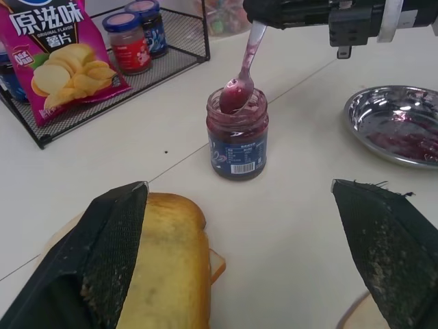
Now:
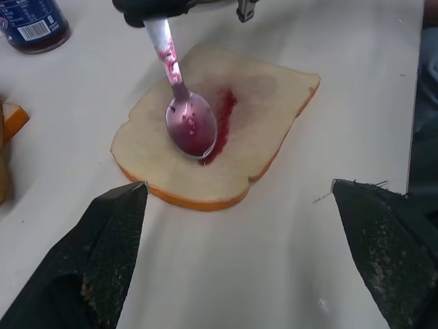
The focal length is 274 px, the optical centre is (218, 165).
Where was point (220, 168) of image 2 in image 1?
out of view
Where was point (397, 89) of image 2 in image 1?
out of view
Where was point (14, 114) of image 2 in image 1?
[218, 267]
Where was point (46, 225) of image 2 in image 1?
out of view
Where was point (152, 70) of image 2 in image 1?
hidden
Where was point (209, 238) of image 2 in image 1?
out of view
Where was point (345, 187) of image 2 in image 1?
on the gripper
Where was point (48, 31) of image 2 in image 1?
[252, 168]
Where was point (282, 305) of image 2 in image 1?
out of view
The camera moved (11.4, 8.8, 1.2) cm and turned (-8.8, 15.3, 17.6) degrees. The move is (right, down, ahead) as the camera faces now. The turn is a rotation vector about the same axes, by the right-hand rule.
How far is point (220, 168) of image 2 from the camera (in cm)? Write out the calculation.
In image 1: out of view, so can't triangulate
Estimated depth ≈ 16.2 cm
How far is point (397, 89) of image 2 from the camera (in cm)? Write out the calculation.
In image 1: out of view, so can't triangulate
Estimated depth ≈ 19.9 cm
